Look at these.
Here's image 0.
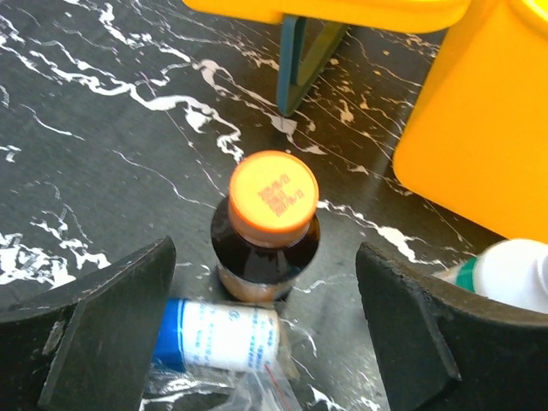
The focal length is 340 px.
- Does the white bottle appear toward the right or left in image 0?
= right
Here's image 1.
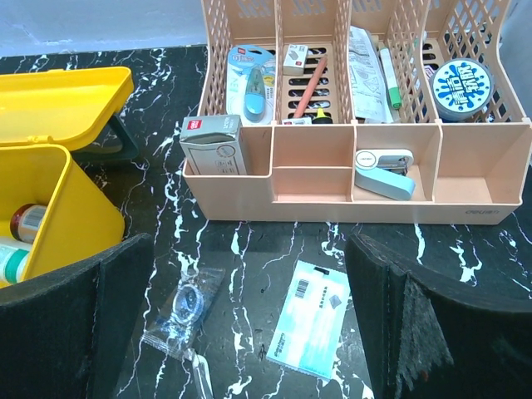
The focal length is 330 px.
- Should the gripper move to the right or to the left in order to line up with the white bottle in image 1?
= left
